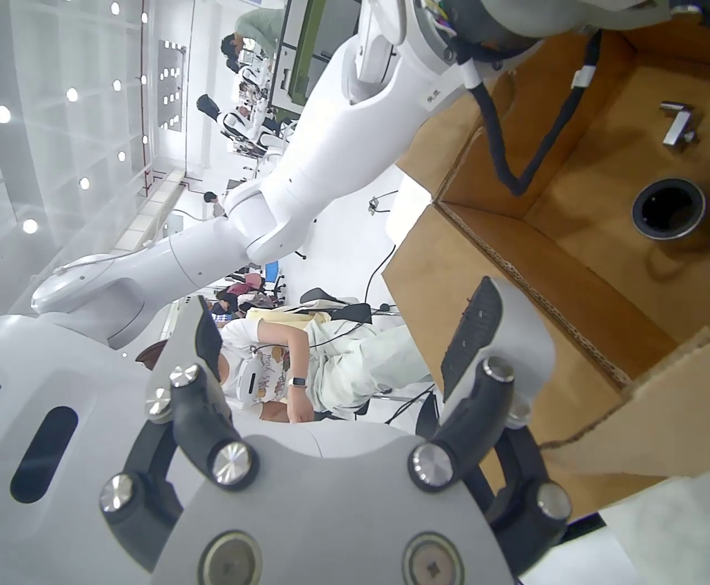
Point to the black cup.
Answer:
(668, 208)

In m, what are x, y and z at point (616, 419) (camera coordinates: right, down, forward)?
(0.167, 0.084, 0.142)

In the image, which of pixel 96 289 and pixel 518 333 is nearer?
pixel 518 333

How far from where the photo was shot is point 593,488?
0.147 meters

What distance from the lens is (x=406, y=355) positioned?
751 millimetres

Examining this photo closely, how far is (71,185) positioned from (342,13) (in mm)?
5217

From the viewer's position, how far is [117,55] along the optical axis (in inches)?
167.19

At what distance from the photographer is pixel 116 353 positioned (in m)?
0.277

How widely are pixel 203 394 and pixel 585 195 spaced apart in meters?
0.417

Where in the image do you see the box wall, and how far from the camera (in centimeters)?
(556, 311), 19.1 centimeters

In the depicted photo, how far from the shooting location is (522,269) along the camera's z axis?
0.230m

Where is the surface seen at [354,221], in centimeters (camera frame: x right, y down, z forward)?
(9.6, -53.0, 233.8)

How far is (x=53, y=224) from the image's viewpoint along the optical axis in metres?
3.897

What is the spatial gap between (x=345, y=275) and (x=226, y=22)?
5914mm

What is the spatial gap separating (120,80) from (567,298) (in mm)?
7095

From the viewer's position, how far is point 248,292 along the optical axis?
13.209ft

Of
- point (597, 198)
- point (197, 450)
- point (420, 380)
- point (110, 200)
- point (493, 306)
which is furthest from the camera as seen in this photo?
point (110, 200)

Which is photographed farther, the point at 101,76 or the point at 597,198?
the point at 101,76

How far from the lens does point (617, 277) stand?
0.259m
